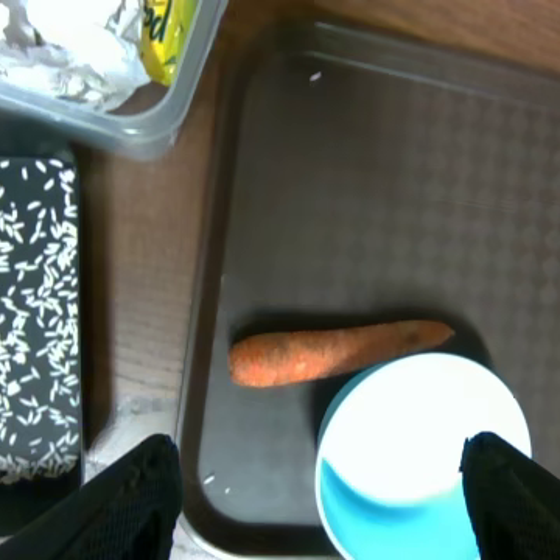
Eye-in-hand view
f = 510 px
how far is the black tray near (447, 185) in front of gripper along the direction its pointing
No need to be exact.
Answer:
24 cm or so.
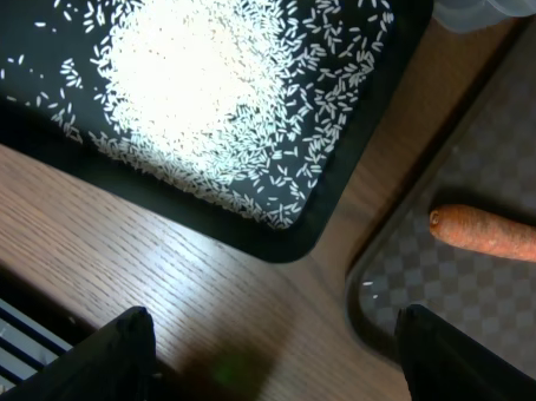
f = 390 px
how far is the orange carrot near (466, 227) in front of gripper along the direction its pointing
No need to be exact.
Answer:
14 cm or so.
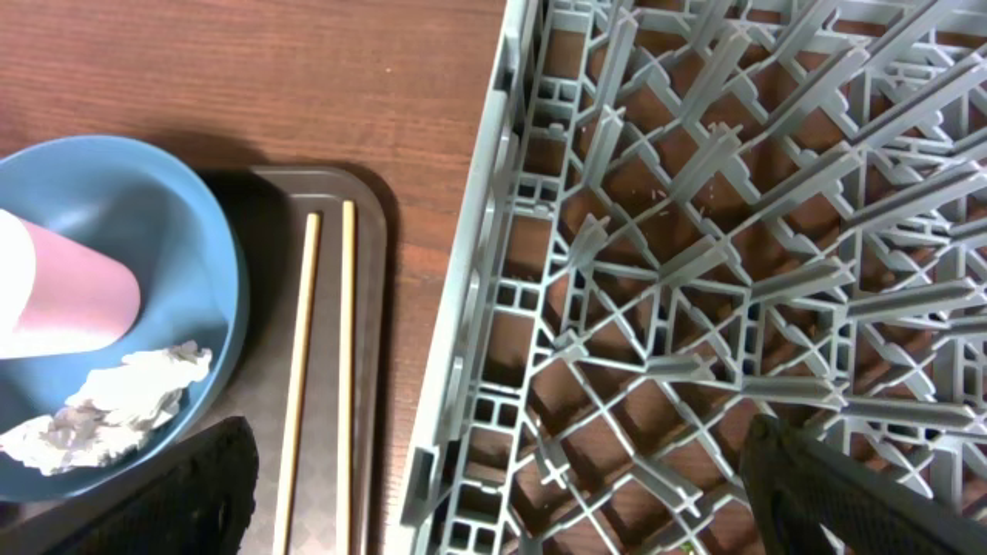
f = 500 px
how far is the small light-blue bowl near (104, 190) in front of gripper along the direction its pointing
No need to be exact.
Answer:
24 cm or so.
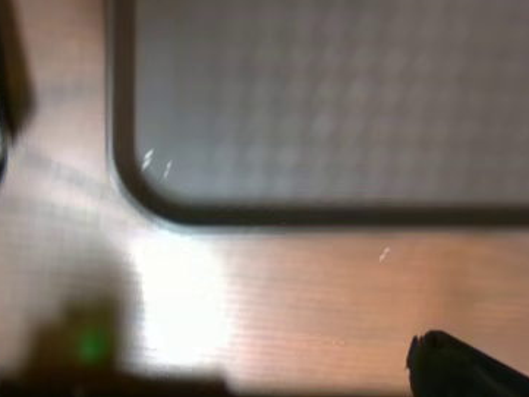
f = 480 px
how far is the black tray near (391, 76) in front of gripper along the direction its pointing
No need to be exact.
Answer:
19 cm or so.
